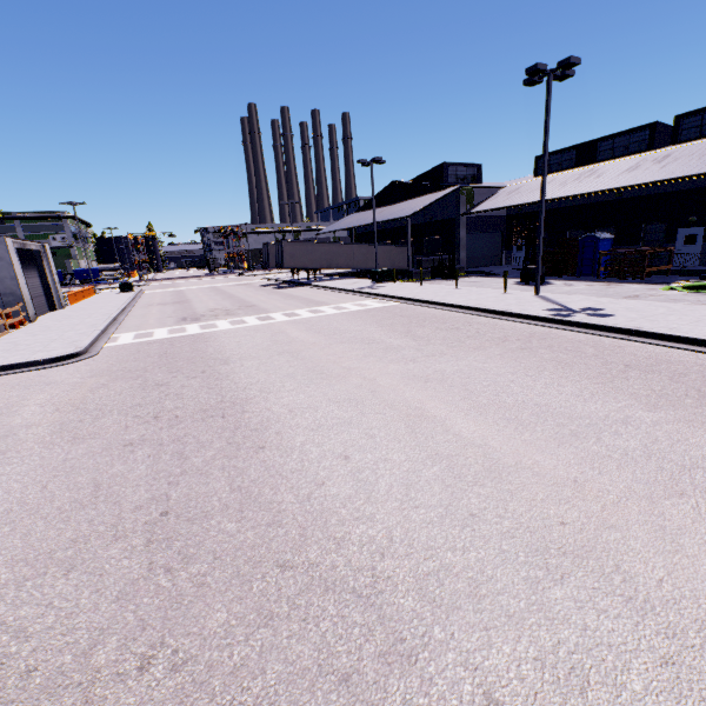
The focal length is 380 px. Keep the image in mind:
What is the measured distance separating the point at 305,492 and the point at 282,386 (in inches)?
176

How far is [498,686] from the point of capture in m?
2.67

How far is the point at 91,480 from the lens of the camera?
5.82 m

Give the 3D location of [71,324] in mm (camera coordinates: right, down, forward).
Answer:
(-15481, -1574, 21101)

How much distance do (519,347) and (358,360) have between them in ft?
15.7

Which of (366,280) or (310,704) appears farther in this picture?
(366,280)

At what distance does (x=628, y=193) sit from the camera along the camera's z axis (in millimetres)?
27971

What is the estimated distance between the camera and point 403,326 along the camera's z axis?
15.2 m

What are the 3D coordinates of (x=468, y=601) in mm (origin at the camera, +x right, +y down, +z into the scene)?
(1045, 2238, 3333)

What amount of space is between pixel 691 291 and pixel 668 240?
12442 millimetres

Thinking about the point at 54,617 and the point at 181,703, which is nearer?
the point at 181,703

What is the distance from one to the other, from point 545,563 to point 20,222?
105858mm

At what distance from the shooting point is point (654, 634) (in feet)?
9.56

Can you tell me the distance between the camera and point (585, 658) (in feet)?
9.18

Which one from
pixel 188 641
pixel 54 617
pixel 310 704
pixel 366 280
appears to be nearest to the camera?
pixel 310 704

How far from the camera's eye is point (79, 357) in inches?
546

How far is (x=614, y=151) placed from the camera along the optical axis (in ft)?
102

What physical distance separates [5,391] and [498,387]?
1311 centimetres

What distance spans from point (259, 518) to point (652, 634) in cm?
395

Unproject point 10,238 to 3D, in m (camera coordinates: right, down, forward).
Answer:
(-19.61, -6.56, 22.10)

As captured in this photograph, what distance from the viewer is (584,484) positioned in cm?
477

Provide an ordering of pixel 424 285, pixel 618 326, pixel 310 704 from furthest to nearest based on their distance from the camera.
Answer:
pixel 424 285 > pixel 618 326 > pixel 310 704

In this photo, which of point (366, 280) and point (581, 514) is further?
point (366, 280)
